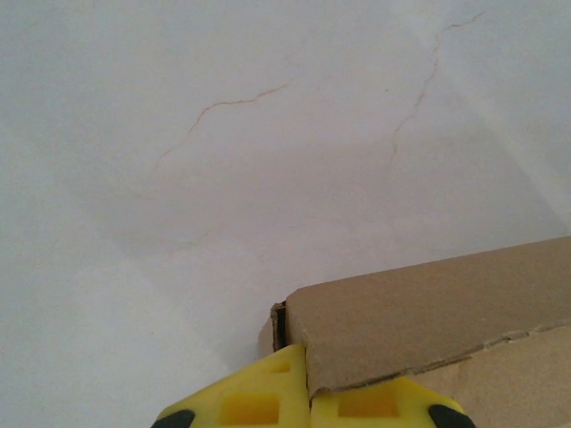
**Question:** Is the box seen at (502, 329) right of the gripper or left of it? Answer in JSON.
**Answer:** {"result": "right"}

